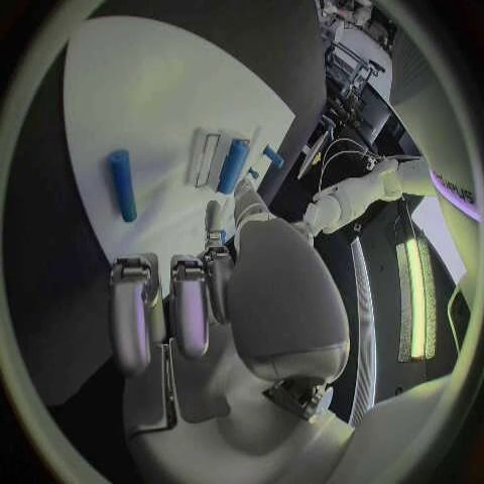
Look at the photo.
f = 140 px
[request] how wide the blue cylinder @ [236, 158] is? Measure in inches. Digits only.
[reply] 0.9
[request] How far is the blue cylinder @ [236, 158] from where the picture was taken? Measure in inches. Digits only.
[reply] 6.0
